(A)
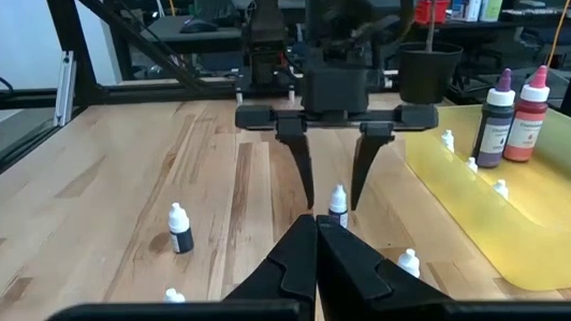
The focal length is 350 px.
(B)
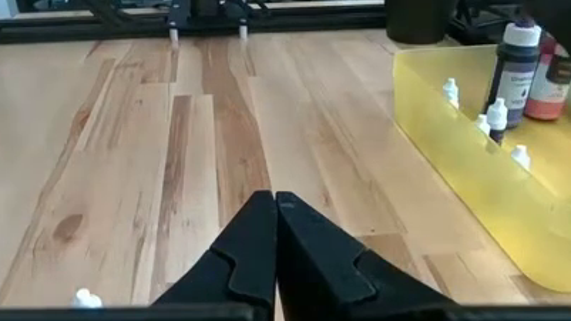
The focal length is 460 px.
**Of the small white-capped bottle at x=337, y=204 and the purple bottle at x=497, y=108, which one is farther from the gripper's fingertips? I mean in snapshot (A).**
the purple bottle

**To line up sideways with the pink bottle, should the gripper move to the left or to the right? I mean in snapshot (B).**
right

